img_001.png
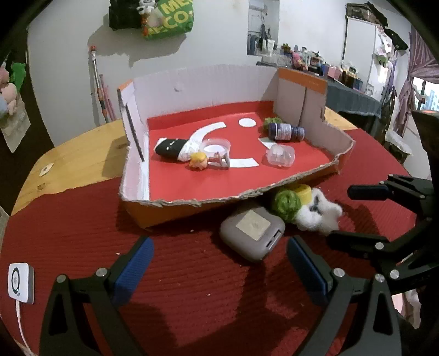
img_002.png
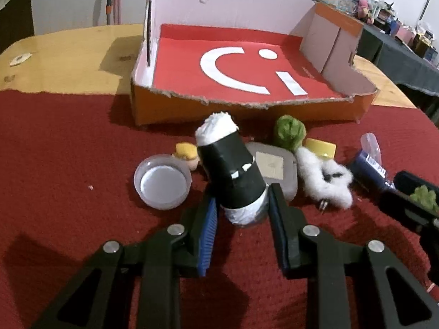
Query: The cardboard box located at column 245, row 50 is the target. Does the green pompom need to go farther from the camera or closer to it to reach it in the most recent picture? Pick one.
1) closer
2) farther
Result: 2) farther
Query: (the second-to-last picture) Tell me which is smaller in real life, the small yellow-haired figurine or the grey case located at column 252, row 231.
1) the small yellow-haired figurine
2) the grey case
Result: 1) the small yellow-haired figurine
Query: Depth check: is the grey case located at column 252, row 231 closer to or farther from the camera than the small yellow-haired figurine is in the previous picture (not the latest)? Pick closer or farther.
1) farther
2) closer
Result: 2) closer
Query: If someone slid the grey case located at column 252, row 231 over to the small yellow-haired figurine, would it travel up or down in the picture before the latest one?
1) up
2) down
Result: 1) up
